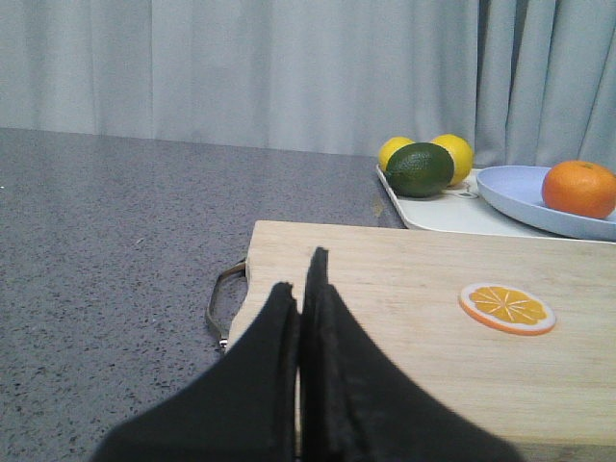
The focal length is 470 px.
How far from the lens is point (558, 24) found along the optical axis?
0.737 metres

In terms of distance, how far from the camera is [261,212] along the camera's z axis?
0.489 metres

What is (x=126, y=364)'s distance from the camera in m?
0.252

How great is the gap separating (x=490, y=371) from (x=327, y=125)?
0.570 m

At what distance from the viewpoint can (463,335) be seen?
0.903ft

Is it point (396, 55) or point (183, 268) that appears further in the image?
point (396, 55)

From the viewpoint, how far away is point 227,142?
770 mm

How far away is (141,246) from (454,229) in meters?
0.298

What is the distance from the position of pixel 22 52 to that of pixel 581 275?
2.554 feet

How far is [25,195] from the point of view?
0.480 m

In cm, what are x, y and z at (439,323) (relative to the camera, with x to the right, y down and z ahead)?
(7.8, 6.9, 28.4)

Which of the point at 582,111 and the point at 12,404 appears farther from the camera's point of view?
the point at 582,111

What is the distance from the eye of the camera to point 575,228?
0.455 metres

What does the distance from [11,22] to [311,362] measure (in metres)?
0.798

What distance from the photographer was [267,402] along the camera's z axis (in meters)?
0.067

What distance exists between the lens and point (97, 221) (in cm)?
43.0

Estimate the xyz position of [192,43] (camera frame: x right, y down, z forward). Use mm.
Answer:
(-175, -248, 711)

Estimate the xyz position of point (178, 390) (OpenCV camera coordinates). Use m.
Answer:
(-0.065, 0.090, 0.236)

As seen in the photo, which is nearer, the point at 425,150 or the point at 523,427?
the point at 523,427

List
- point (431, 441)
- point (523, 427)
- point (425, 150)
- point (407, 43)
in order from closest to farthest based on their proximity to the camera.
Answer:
point (431, 441) < point (523, 427) < point (425, 150) < point (407, 43)

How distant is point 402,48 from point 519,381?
59.3cm

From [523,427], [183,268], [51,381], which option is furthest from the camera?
[183,268]

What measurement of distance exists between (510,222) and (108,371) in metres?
0.425
